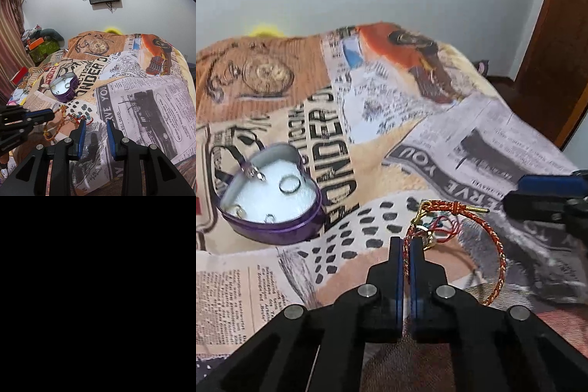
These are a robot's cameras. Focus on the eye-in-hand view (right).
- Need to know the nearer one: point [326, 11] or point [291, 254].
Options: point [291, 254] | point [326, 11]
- point [291, 254]
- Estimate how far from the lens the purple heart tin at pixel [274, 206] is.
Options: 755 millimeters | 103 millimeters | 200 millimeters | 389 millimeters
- 200 millimeters
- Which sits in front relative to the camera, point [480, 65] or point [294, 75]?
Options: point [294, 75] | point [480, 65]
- point [294, 75]
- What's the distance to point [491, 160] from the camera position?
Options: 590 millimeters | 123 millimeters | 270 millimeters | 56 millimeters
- 270 millimeters
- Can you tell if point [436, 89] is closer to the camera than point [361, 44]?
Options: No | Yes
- Yes
